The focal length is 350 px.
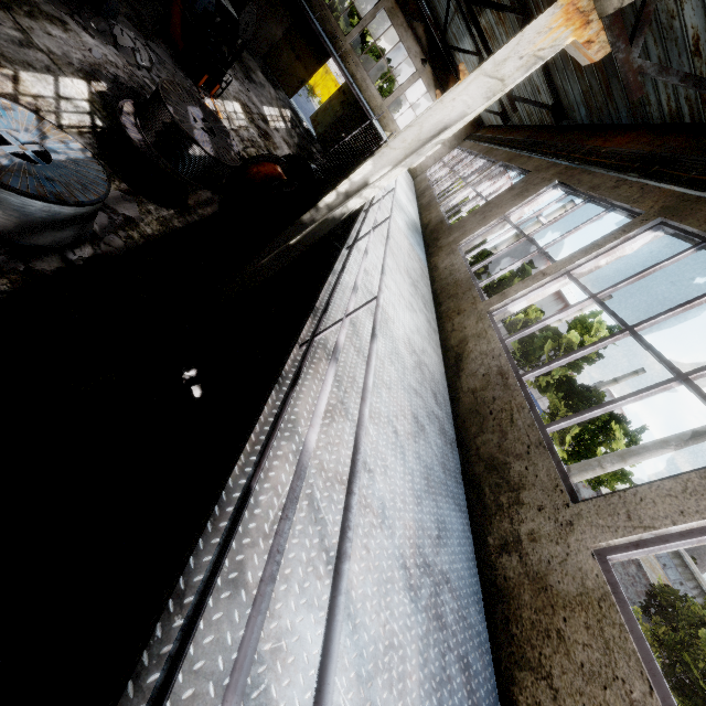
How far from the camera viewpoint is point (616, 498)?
111 inches

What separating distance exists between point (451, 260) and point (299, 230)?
4.37m

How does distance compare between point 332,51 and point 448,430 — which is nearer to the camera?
point 448,430

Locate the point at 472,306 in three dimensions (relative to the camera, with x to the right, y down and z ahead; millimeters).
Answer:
(2208, -865, 6512)

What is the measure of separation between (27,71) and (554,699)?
465 inches

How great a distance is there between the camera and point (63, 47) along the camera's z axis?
8062 millimetres

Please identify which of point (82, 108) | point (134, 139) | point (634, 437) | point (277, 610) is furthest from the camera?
point (634, 437)

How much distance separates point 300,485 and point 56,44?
1191 centimetres

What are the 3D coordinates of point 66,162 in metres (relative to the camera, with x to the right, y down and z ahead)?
(-4.28, -2.84, 5.27)

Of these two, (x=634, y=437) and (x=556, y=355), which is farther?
(x=556, y=355)

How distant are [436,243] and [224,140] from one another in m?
6.31

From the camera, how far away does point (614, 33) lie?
16.4 ft

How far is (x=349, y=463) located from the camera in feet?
7.39

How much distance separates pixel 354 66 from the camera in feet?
73.7

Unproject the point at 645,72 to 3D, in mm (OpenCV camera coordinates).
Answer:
(4298, -4119, 5180)

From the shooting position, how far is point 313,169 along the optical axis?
12.7 m

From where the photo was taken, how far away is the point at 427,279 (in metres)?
8.61

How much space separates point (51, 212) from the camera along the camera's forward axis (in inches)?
189

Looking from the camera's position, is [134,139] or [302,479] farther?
[134,139]

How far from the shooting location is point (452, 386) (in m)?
5.14

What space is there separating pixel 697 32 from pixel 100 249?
33.8ft

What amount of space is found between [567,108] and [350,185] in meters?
9.63

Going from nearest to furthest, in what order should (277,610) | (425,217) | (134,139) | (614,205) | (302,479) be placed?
(302,479)
(277,610)
(614,205)
(134,139)
(425,217)
